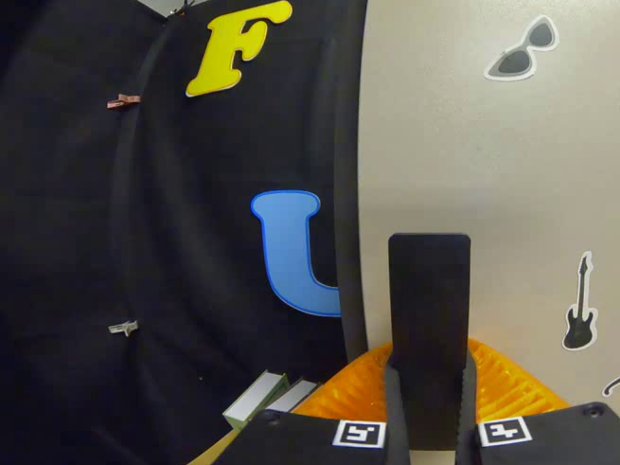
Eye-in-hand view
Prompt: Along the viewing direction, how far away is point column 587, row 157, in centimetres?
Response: About 9.5 centimetres from the camera.

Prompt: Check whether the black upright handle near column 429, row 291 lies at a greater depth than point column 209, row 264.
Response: No.

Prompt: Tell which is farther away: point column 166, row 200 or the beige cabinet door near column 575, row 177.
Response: That would be point column 166, row 200.

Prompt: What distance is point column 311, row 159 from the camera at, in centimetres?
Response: It's about 63.6 centimetres away.

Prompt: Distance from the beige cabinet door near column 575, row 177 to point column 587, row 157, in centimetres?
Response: Estimated: 1.3 centimetres.

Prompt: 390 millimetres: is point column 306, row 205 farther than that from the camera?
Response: Yes.

